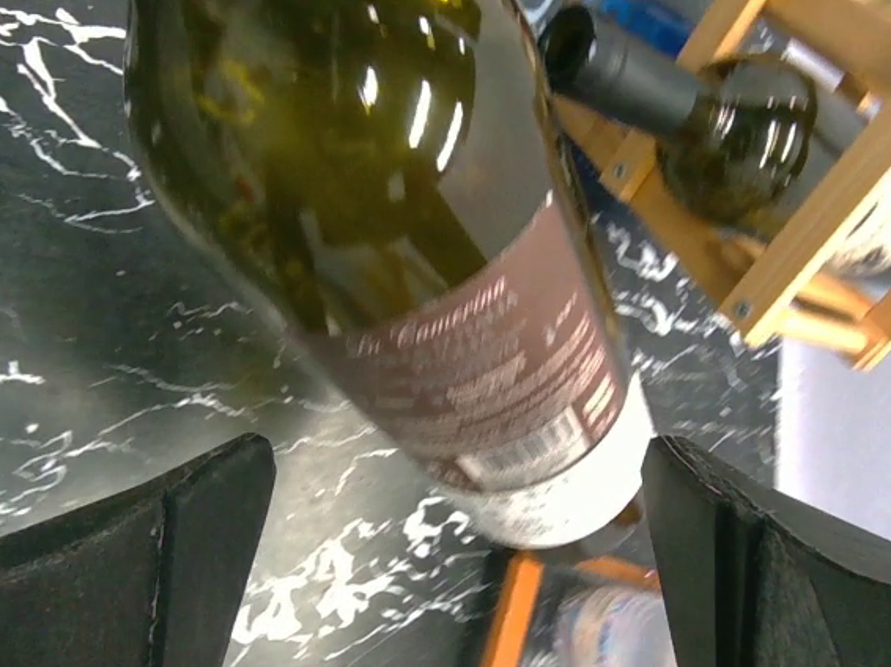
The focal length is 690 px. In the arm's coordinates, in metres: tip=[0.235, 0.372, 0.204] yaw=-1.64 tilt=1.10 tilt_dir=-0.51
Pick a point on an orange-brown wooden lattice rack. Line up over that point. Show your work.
Orange-brown wooden lattice rack: at (849, 203)
Going straight down, the gripper lands at: (458, 447)
Offset right in the image ≈ 0.173 m
Offset up in the image ≈ 0.085 m
Image right, in the arm's axes = (cos(yaw), sin(yaw)) = (cos(-1.64), sin(-1.64)) = (-0.069, -0.998)
Image up, in the arm's axes = (-sin(yaw), cos(yaw)) = (0.998, -0.069)
Move = offset right × image right + offset up × image up = 0.173 × (-0.069, -0.998) + 0.085 × (0.998, -0.069) = (0.073, -0.179) m
Target = tip + move = (0.235, 0.372) + (0.073, -0.179) = (0.308, 0.193) m
Length of the move = √(0.073² + (-0.179)²) = 0.193 m
Lined up before moving (within 0.02 m)? 0.193 ≥ 0.02, so no
